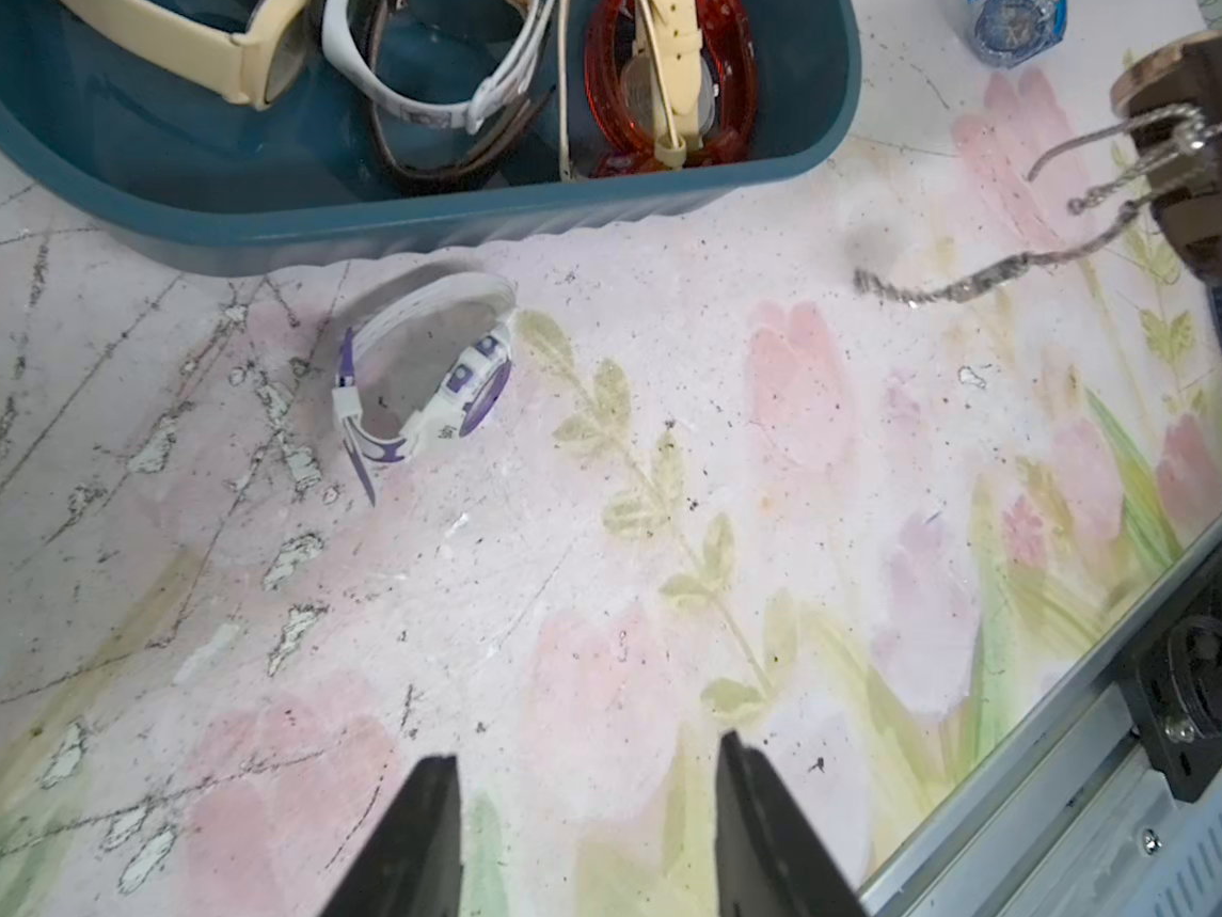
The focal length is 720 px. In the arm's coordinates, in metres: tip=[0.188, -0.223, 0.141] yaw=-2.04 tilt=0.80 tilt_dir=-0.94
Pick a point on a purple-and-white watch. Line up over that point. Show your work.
Purple-and-white watch: at (480, 372)
Spot straight below the gripper: (402, 671)
Gap right in the image ≈ 0.011 m
Gap up in the image ≈ 0.078 m
Image right, in the arm's axes = (cos(yaw), sin(yaw)) = (cos(-2.04), sin(-2.04)) = (-0.452, -0.892)
Image up, in the arm's axes = (-sin(yaw), cos(yaw)) = (0.892, -0.452)
Move = gap right × image right + gap up × image up = 0.011 × (-0.452, -0.892) + 0.078 × (0.892, -0.452) = (0.065, -0.045) m
Target = tip + move = (0.188, -0.223) + (0.065, -0.045) = (0.253, -0.268) m
Length of the move = √(0.065² + (-0.045)²) = 0.079 m
Lined up before the move (within 0.02 m)? 0.079 ≥ 0.02, so no
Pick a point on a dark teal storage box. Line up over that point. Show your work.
Dark teal storage box: at (232, 189)
Spot straight below the gripper: (402, 671)
Gap right in the image ≈ -0.056 m
Gap up in the image ≈ 0.128 m
Image right, in the arm's axes = (cos(yaw), sin(yaw)) = (cos(-2.04), sin(-2.04)) = (-0.452, -0.892)
Image up, in the arm's axes = (-sin(yaw), cos(yaw)) = (0.892, -0.452)
Move = gap right × image right + gap up × image up = -0.056 × (-0.452, -0.892) + 0.128 × (0.892, -0.452) = (0.139, -0.008) m
Target = tip + move = (0.188, -0.223) + (0.139, -0.008) = (0.327, -0.231) m
Length of the move = √(0.139² + (-0.008)²) = 0.139 m
Lined up before the move (within 0.02 m)? 0.139 ≥ 0.02, so no
